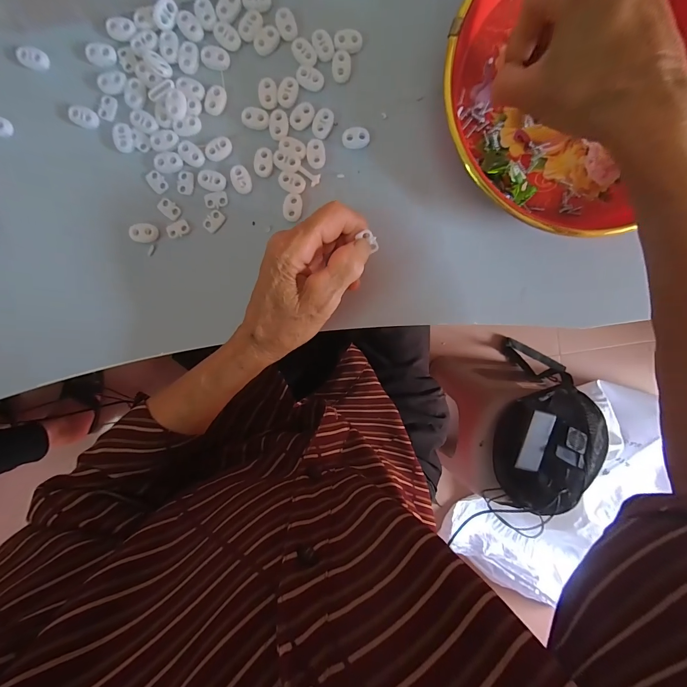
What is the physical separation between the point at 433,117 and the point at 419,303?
0.148m

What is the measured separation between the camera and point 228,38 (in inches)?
9.94

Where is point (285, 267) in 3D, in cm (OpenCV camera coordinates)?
(-3.7, -4.9, 20.8)

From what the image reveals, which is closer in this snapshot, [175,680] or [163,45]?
[175,680]

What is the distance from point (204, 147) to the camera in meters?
0.260

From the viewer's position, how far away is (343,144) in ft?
0.859

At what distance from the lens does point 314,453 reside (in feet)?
0.965

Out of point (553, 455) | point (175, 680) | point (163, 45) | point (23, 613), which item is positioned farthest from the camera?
point (553, 455)

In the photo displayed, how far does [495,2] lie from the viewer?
24.0 cm

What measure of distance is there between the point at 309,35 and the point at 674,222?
0.918 ft

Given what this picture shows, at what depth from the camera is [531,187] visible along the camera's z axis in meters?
0.256

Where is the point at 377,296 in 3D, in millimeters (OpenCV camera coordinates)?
(30, -42, 286)

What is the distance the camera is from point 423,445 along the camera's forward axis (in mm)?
406

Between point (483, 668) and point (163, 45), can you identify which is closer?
point (483, 668)

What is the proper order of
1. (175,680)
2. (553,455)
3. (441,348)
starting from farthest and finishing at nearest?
(441,348), (553,455), (175,680)

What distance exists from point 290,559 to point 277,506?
43 mm

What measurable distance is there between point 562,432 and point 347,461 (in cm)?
55.5

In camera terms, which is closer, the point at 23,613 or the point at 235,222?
the point at 23,613

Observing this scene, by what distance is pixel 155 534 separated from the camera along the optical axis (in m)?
0.218

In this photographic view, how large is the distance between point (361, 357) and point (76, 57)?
374mm

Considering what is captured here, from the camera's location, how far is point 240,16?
252 millimetres

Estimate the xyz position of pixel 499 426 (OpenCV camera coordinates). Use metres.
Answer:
(0.338, 0.179, 0.700)

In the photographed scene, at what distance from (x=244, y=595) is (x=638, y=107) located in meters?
0.323
